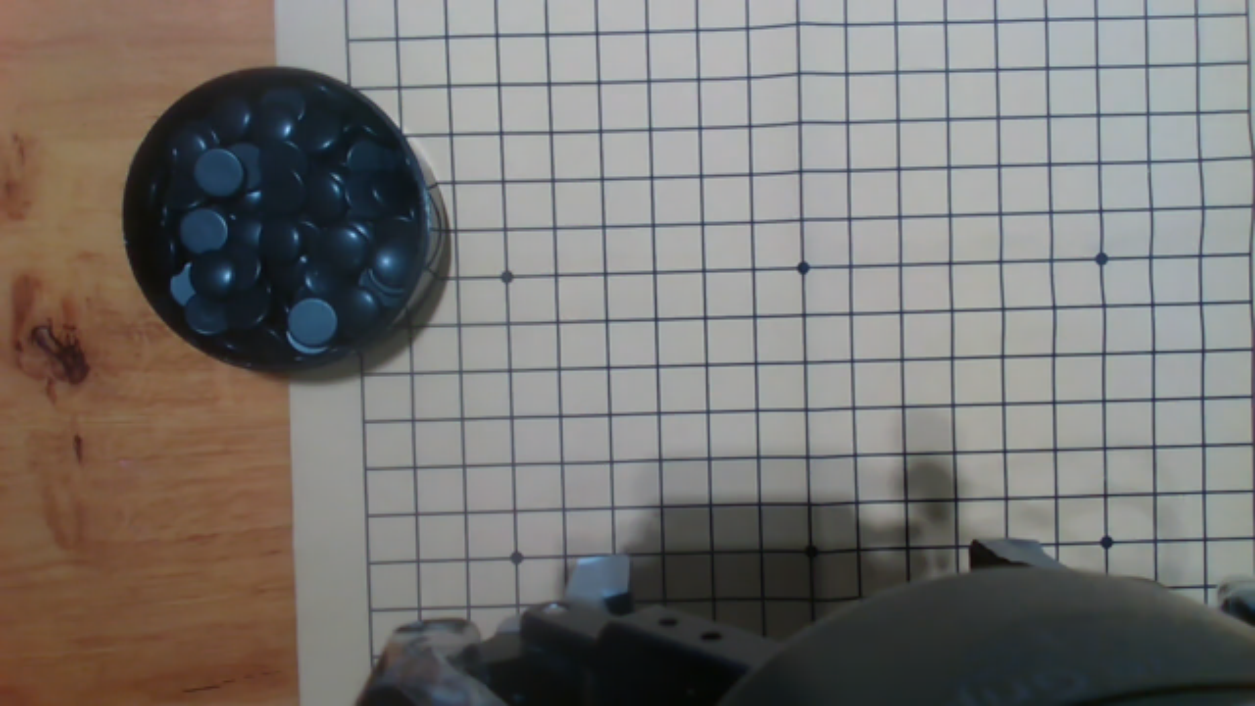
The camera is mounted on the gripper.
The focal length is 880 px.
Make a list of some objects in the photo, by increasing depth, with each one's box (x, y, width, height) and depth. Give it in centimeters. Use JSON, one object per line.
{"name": "black go stone", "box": [288, 298, 49, 51], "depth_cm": 38.5}
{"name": "black go stone", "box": [194, 149, 51, 49], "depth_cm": 38.6}
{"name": "black go stone", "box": [261, 173, 45, 43], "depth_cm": 38.6}
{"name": "black go stone", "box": [261, 141, 49, 41], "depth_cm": 38.6}
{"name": "black go stone", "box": [226, 282, 47, 47], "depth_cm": 38.7}
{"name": "black go stone", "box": [259, 218, 47, 47], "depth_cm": 38.7}
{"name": "black bowl", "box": [124, 69, 321, 302], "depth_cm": 38.8}
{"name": "black go stone", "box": [294, 108, 49, 47], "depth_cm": 38.8}
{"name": "black go stone", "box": [371, 235, 47, 55], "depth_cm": 38.8}
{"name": "black go stone", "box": [306, 167, 41, 57], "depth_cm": 38.8}
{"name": "black go stone", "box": [210, 96, 43, 47], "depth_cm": 38.8}
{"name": "black go stone", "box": [229, 143, 34, 49], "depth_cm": 38.8}
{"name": "black go stone", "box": [333, 286, 49, 51], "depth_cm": 38.8}
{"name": "black go stone", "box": [312, 224, 59, 51], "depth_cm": 38.9}
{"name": "black go stone", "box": [261, 86, 45, 34], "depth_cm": 38.9}
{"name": "black go stone", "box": [190, 251, 45, 47], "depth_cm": 38.9}
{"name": "black go stone", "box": [178, 208, 51, 45], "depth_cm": 38.9}
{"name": "black go stone", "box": [253, 106, 45, 39], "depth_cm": 38.9}
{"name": "black go stone", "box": [184, 294, 43, 41], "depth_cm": 38.9}
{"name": "black go stone", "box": [171, 263, 25, 43], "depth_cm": 39.0}

